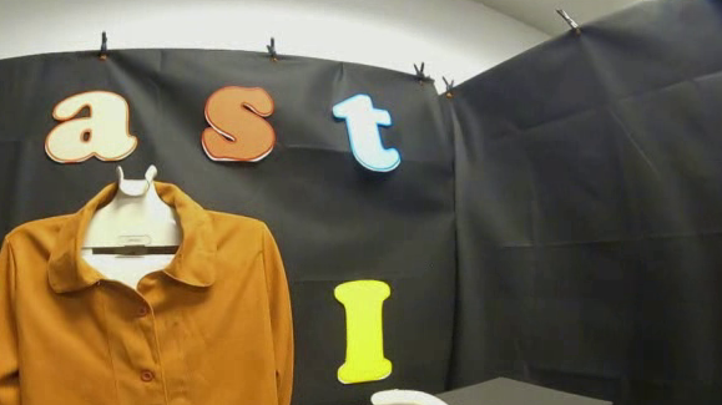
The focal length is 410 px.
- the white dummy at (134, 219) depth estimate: 48.5 cm
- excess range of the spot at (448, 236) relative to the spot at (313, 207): 19.4 cm
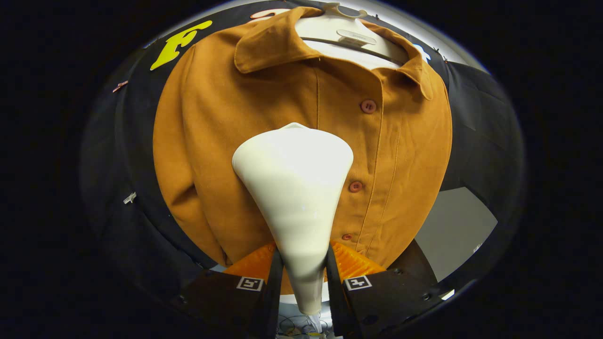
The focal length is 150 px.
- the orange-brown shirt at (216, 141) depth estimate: 11.5 cm
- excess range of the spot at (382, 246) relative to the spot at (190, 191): 10.3 cm
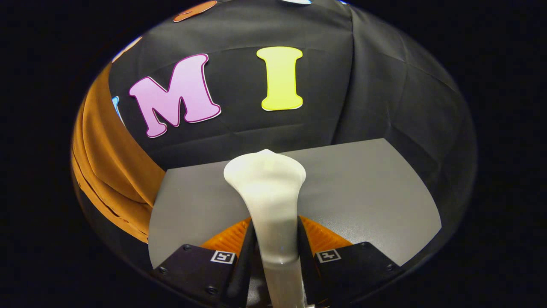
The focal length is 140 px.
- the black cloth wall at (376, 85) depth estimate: 41.1 cm
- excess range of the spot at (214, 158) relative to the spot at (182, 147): 10.7 cm
